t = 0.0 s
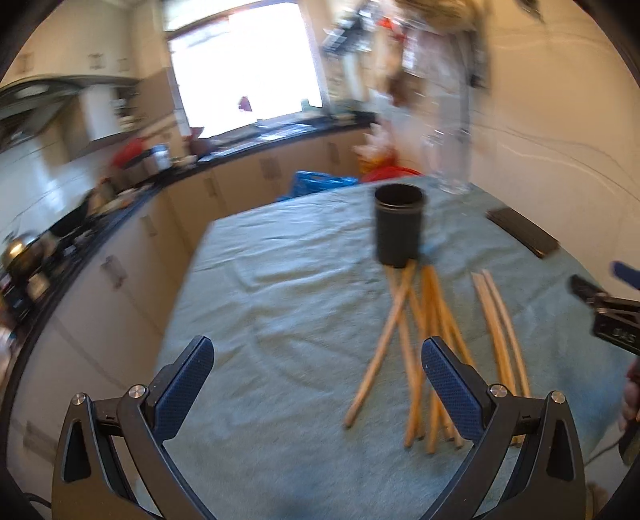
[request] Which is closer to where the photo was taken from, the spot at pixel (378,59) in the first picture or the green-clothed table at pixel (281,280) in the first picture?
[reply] The green-clothed table at pixel (281,280) in the first picture is nearer.
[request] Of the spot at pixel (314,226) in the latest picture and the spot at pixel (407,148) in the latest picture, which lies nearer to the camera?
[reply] The spot at pixel (314,226) in the latest picture is closer.
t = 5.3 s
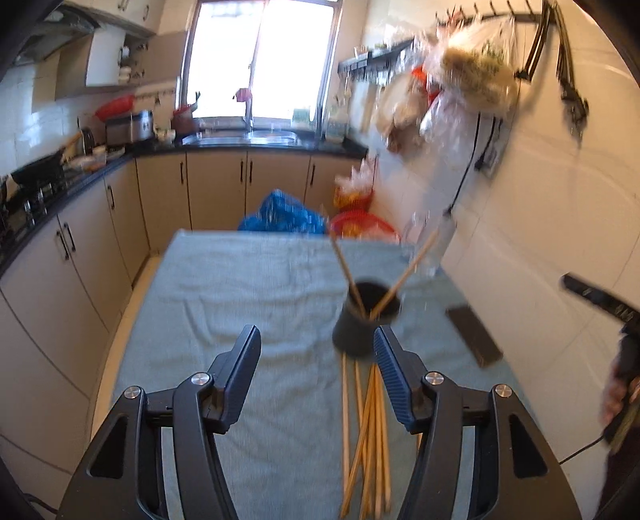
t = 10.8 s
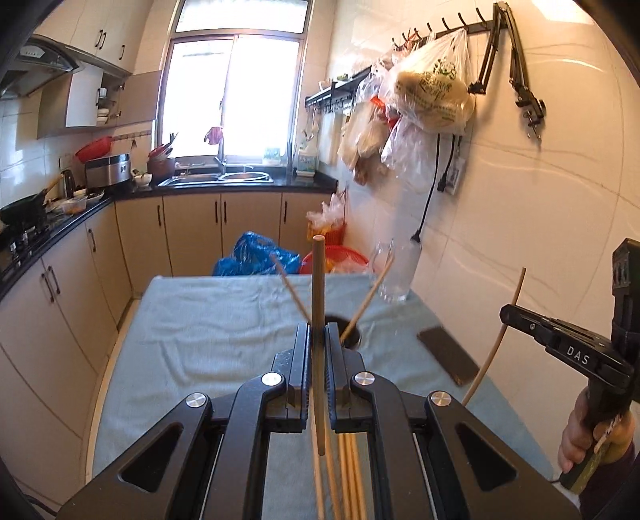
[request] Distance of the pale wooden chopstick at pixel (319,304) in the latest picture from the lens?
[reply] Estimated at 111 mm.
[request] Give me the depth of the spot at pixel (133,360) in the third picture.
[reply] That's 322 mm.
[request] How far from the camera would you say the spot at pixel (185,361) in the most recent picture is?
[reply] Roughly 359 mm from the viewpoint.
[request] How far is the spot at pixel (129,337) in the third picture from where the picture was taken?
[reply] Roughly 366 mm from the viewpoint.
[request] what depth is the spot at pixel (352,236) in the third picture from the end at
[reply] The camera is 418 mm from the spot at pixel (352,236) in the third picture from the end.
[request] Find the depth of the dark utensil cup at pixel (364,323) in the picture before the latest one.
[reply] The camera is 314 mm from the dark utensil cup at pixel (364,323) in the picture before the latest one.
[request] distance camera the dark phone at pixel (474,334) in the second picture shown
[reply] Maybe 431 mm.
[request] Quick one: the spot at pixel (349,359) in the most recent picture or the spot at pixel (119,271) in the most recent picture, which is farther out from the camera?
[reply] The farther one is the spot at pixel (119,271) in the most recent picture.
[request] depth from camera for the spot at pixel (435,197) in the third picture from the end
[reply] Approximately 489 mm.
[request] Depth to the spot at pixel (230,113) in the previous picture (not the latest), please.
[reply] 1574 mm, roughly.
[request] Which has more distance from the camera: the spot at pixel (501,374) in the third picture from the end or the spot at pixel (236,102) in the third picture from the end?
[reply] The spot at pixel (236,102) in the third picture from the end lies farther out.
